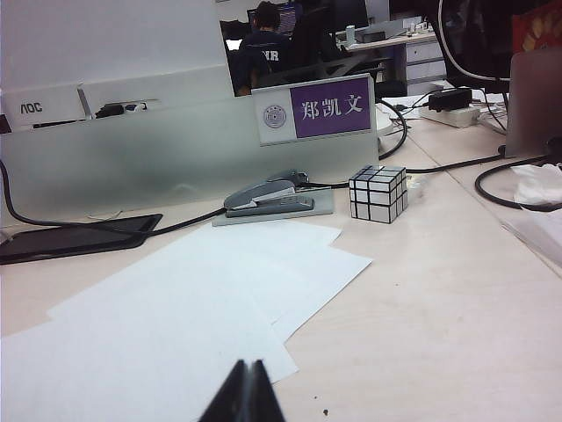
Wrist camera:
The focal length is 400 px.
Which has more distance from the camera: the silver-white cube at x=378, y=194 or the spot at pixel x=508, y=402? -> silver-white cube at x=378, y=194
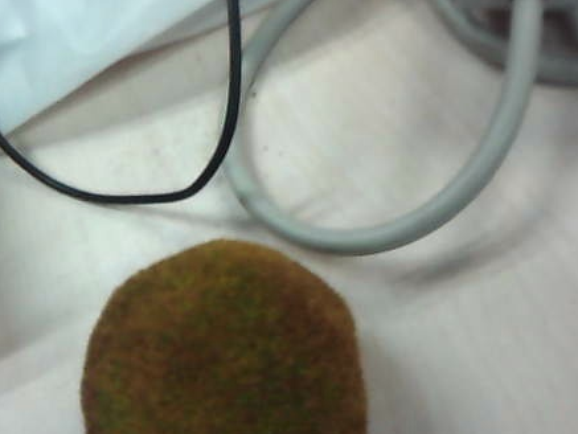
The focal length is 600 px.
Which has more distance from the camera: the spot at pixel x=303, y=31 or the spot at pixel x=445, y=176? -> spot at pixel x=303, y=31
